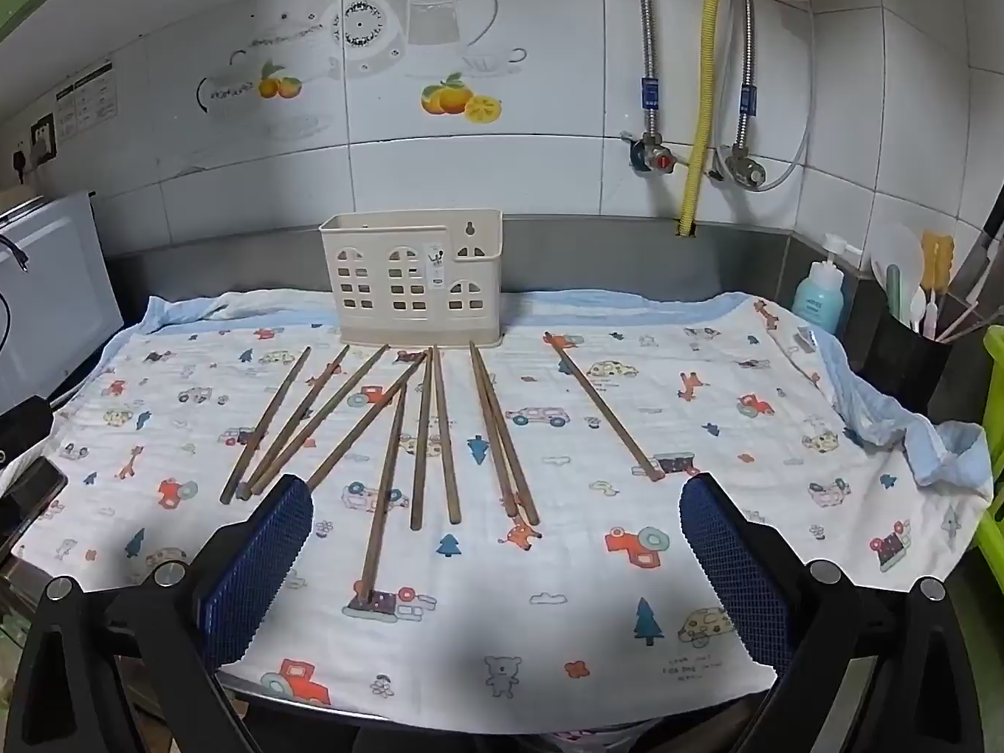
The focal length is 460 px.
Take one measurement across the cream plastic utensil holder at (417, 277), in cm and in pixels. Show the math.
Real size ~ 15.5 cm
Opposite edges: (410, 210), (413, 345)
Size in pixels = sqrt((413 - 410)**2 + (345 - 210)**2) = 135 px
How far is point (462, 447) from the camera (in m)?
0.37
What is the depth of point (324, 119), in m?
0.51
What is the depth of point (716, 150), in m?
0.52
